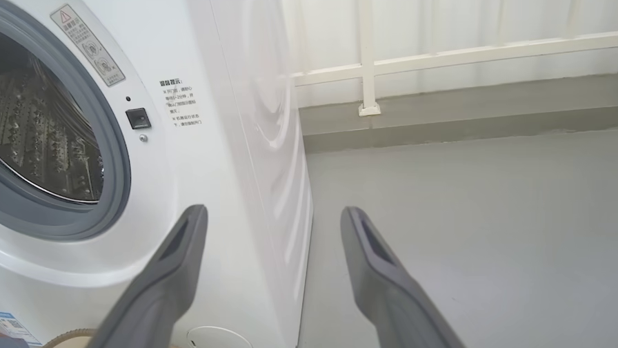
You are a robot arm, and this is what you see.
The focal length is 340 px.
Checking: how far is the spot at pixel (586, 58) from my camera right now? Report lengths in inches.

48.6 in

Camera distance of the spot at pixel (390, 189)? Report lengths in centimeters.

98.6 cm

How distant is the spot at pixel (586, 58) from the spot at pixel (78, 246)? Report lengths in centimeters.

156.8 cm

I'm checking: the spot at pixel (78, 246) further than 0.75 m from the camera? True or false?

false

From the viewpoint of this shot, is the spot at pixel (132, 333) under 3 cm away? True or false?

false

